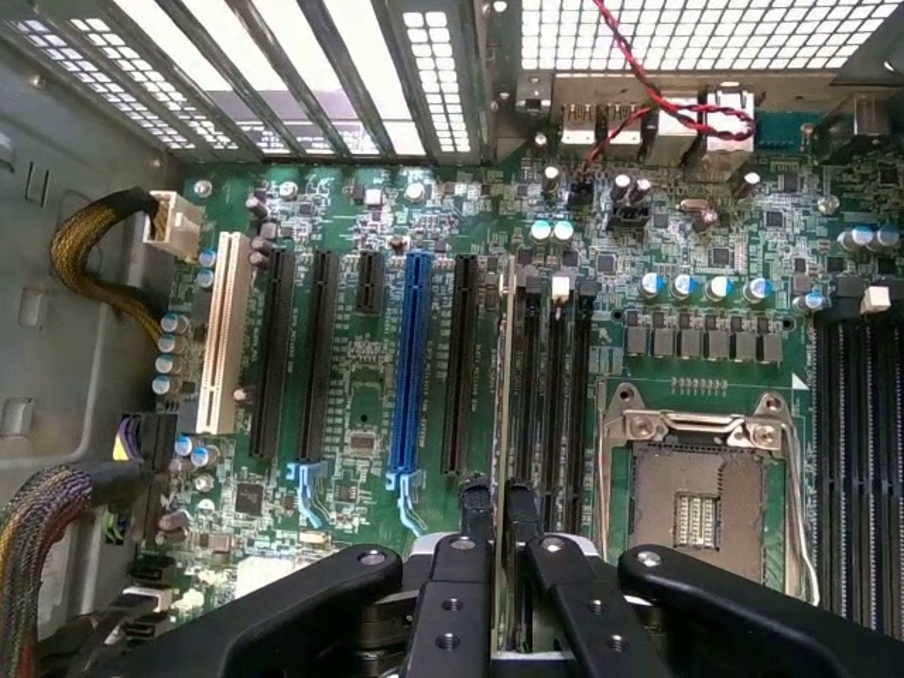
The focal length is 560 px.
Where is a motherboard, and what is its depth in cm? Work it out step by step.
Pixel: (598, 338)
Edge pixels: (159, 376), (817, 367)
Apparent size = √((817 - 159)² + (376 - 367)²) = 658 px
Real size ≈ 27.0 cm
Distance = focal length · real size / apparent size = 560 · 27.0 / 658 = 23.0 cm
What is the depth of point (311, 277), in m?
0.244
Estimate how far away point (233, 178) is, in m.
0.255
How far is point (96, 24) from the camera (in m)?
0.164
